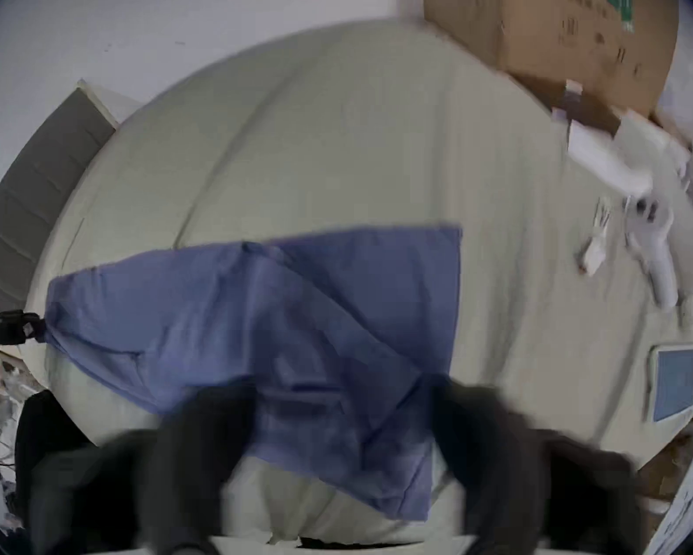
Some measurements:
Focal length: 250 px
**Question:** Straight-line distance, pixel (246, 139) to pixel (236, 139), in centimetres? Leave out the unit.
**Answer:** 2.0

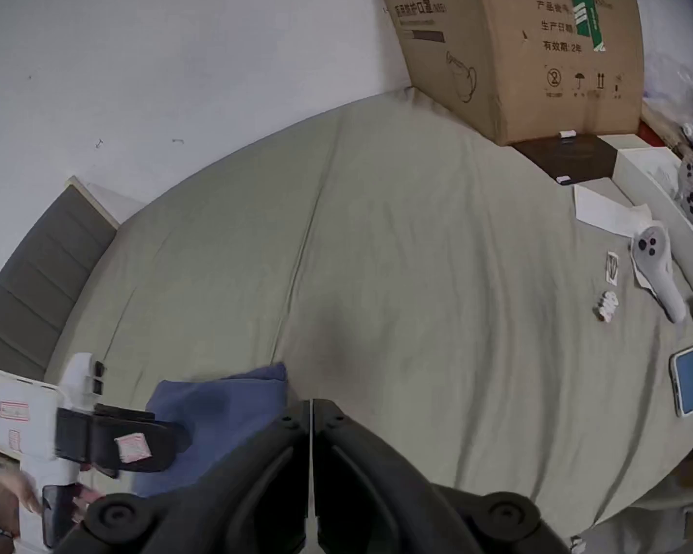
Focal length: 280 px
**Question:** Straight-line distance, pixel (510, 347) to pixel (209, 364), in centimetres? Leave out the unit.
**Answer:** 38.4

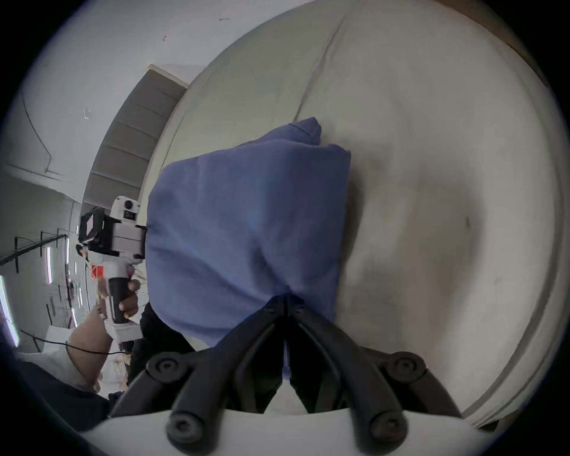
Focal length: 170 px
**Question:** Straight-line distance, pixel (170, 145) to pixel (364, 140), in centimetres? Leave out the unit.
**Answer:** 52.3

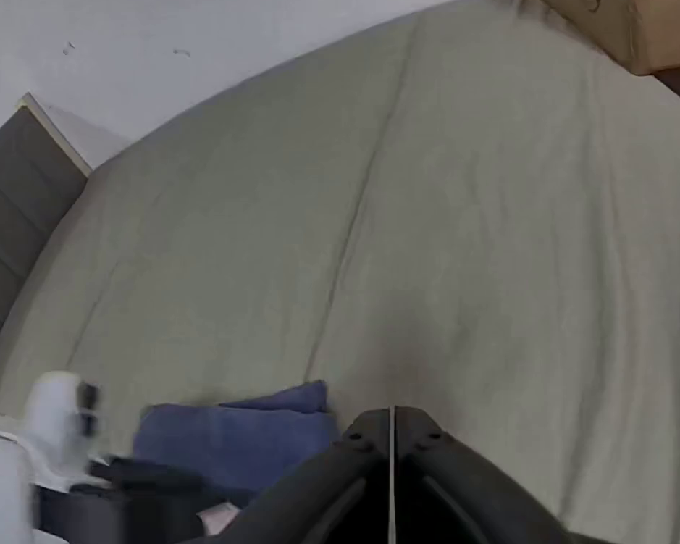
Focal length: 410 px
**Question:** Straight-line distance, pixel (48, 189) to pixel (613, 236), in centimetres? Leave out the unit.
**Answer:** 145.0

